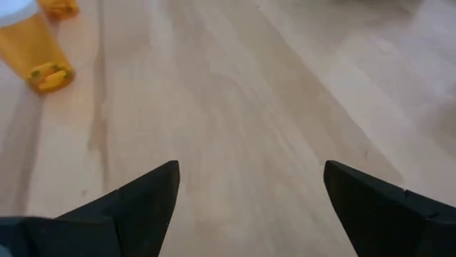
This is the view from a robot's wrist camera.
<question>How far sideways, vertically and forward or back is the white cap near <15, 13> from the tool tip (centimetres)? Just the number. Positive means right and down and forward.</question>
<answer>(-15.0, -7.4, 7.1)</answer>
